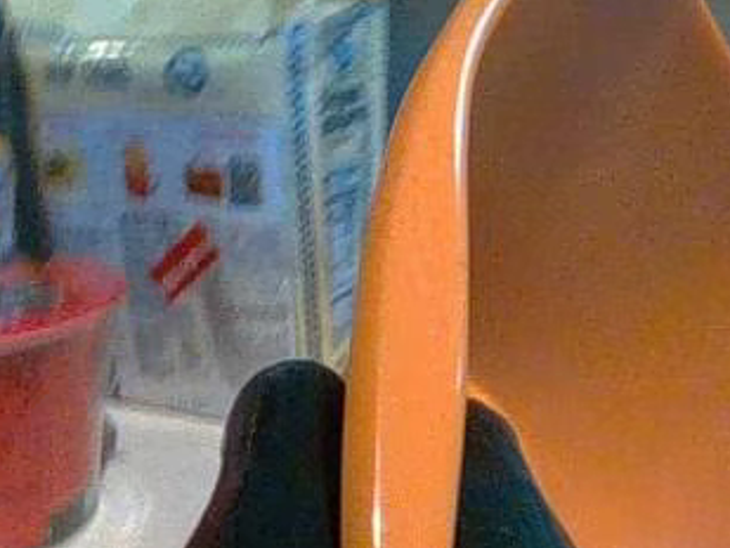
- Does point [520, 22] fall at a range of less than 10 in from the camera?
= yes
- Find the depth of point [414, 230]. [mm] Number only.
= 77
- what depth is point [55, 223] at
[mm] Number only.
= 416
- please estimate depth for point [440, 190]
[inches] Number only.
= 3.1
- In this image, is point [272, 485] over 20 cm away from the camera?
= no
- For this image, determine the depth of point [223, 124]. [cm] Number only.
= 36.9
